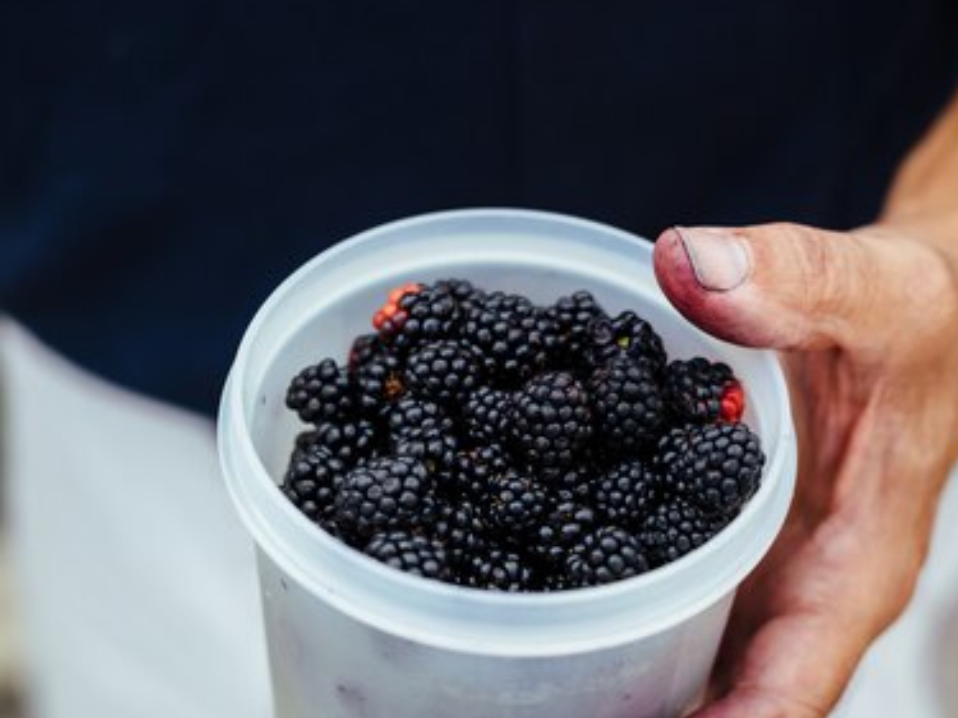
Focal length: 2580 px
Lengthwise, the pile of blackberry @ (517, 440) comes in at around 0.09 m.
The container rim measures 0.11 m across.
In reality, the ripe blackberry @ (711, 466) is 0.02 m wide.
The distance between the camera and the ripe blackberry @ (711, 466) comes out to 0.52 m.
